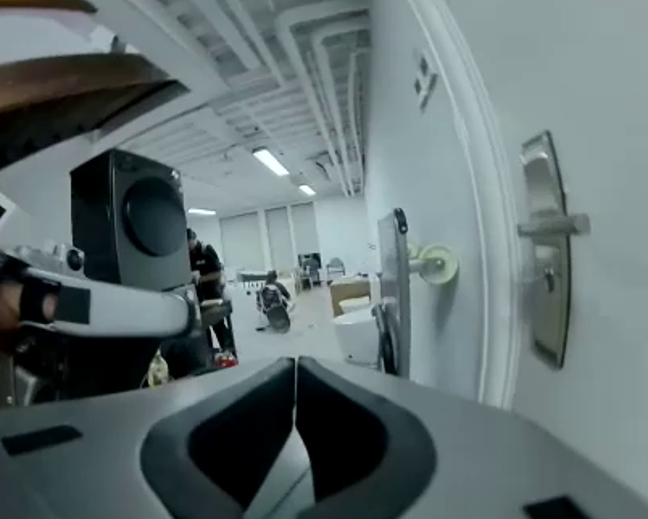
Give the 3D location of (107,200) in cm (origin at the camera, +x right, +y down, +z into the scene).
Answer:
(-112.5, -28.9, 95.9)

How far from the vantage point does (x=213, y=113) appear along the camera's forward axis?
6.497 feet

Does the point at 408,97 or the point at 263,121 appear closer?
the point at 408,97

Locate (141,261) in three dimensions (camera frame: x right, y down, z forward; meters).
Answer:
(-0.995, 0.031, 1.120)

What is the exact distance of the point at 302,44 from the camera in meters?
1.20

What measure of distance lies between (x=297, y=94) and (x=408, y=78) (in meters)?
1.66

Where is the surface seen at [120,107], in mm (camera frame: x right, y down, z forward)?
(-1723, -1285, 1416)

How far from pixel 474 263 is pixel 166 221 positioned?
61.26 inches

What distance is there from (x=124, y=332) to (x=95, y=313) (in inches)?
0.75

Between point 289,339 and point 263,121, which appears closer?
point 263,121

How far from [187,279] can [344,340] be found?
1699mm

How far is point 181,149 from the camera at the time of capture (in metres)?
2.51

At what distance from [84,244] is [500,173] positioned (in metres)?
1.81

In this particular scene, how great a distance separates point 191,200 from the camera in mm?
4194

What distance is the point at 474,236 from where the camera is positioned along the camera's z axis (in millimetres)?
567

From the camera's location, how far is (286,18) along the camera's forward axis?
0.91 meters

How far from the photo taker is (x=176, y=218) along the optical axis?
4.609 ft

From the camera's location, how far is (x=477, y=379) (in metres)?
0.59

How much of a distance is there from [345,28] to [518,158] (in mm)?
1359

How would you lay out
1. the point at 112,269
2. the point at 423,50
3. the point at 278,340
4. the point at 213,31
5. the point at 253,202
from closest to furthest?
the point at 423,50, the point at 112,269, the point at 213,31, the point at 278,340, the point at 253,202

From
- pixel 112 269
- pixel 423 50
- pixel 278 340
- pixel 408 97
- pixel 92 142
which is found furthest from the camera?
pixel 278 340

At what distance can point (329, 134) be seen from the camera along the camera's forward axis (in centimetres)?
253.9

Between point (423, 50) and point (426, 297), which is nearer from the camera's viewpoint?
point (423, 50)
